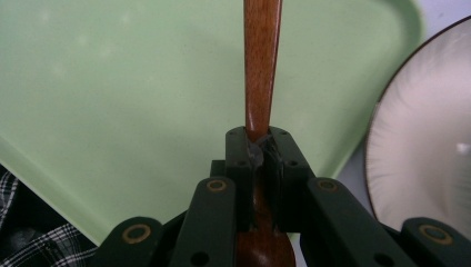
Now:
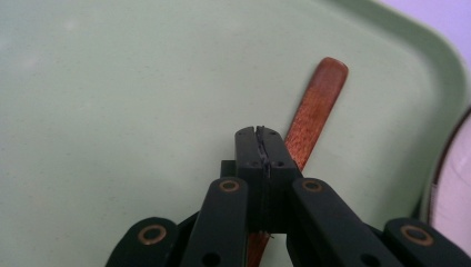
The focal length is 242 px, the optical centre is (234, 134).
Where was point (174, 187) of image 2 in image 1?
[216, 127]
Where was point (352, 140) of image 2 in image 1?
[335, 85]
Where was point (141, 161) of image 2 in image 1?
[193, 113]
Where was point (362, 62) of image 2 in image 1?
[346, 22]
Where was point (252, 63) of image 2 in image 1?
hidden
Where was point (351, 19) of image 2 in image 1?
out of view
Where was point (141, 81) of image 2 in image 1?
[183, 57]
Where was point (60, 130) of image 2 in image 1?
[138, 97]
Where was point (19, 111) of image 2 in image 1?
[109, 87]
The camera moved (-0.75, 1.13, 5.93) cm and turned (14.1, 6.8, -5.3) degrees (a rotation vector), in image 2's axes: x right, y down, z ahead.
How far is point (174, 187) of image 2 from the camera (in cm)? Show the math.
Match in image 1: (216, 127)
Lens distortion: small
With the camera's turn undone = (216, 127) rotated by (-14.1, -6.8, 5.3) degrees = (184, 185)
Parallax in x = 184 - 174 = 10 px
Pixels from centre = 184 - 234 = -50 px
Depth = (focal length · move right - pixels from centre · move ahead) / parallax = (242 · (-0.75) - (-50) · 5.93) / 10 = (-181.5 - (-296.5)) / 10 = 115 / 10 = 11.5 cm
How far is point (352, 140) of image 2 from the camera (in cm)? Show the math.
Match in image 1: (335, 85)
Lens distortion: small
With the camera's turn undone = (335, 85) rotated by (-14.1, -6.8, 5.3) degrees = (303, 154)
Parallax in x = 303 - 352 = -49 px
Pixels from centre = 303 - 234 = 69 px
Depth = (focal length · move right - pixels from centre · move ahead) / parallax = (242 · (-0.75) - 69 · 5.93) / (-49) = (-181.5 - 409.17) / (-49) = -590.67 / (-49) = 12.1 cm
